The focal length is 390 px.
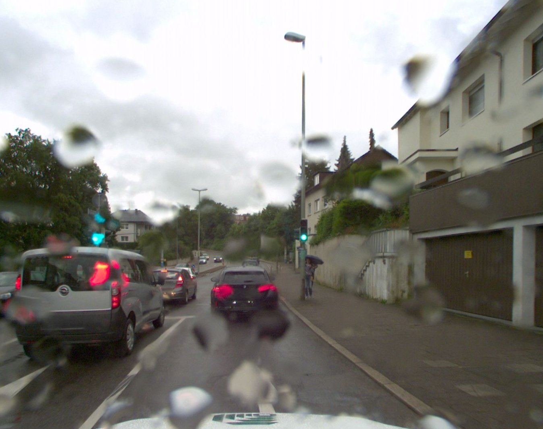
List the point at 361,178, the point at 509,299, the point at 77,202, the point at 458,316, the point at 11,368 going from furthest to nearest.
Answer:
the point at 77,202 > the point at 361,178 > the point at 458,316 > the point at 509,299 > the point at 11,368

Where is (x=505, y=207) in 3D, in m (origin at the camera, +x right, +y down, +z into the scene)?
(5.25, -0.11, 9.42)

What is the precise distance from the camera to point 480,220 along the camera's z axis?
1021cm

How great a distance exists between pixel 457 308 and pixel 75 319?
33.3ft

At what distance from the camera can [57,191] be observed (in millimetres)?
46304

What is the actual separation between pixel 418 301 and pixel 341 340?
6.69 m

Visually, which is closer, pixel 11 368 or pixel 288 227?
pixel 11 368

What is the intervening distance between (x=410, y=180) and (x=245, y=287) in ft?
40.0

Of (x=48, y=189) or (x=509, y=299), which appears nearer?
(x=509, y=299)

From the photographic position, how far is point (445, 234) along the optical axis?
11.8m

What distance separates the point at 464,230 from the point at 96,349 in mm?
9602

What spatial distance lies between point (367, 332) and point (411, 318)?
7.62ft

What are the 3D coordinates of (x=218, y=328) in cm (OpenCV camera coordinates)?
(-134, 283, 944)

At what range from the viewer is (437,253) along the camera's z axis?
12725mm

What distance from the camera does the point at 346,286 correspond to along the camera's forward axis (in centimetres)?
1841

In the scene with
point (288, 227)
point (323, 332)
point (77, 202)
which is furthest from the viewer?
point (288, 227)

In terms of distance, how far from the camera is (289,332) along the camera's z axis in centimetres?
879

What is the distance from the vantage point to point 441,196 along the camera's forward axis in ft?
39.3

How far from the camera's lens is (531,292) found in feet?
29.0

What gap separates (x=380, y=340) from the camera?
731 centimetres

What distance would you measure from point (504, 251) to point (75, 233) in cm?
5145

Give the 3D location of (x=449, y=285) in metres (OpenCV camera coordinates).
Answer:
(5.21, 2.12, 11.84)

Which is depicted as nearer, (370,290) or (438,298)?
(438,298)
